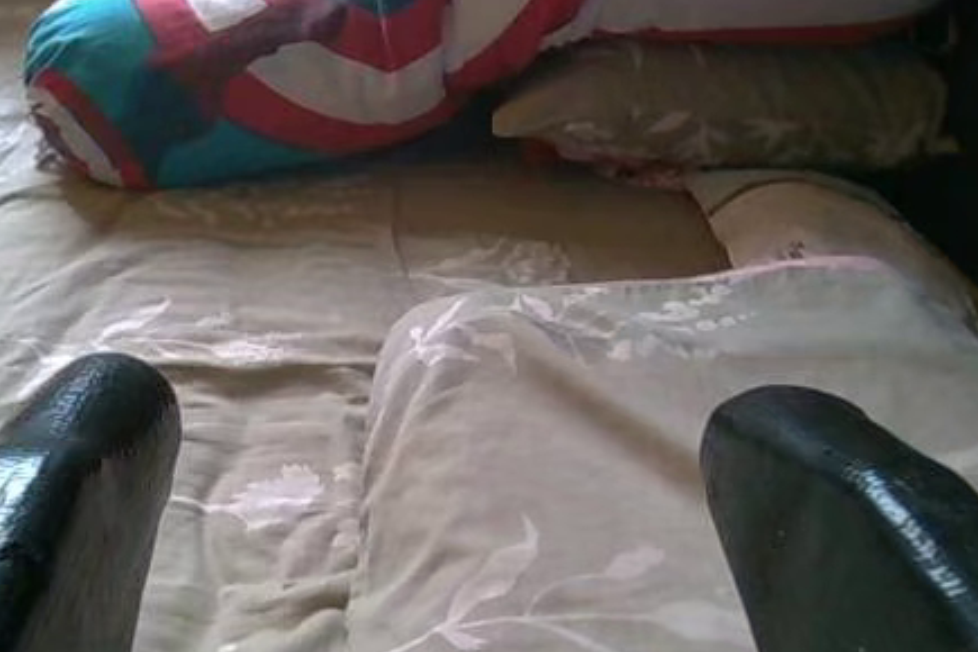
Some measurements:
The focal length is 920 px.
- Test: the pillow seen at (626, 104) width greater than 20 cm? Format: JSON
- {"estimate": false}
